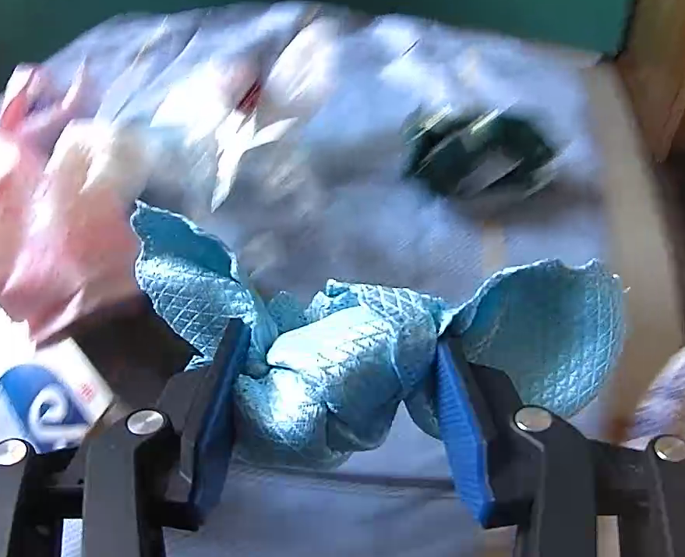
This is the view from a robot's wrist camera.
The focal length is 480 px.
[request] What's the camera depth reading for the spot at pixel column 237, row 90?
[reply] 23.1 centimetres
[request] Estimate the distance between the camera and the spot at pixel column 599, row 221.
[reply] 23.8 centimetres
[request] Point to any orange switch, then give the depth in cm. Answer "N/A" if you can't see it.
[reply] N/A
[request] Find a blue cloth and give the pixel. Answer "N/A" if you can't see it.
[reply] column 349, row 358
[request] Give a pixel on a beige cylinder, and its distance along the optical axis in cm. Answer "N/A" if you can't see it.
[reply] N/A
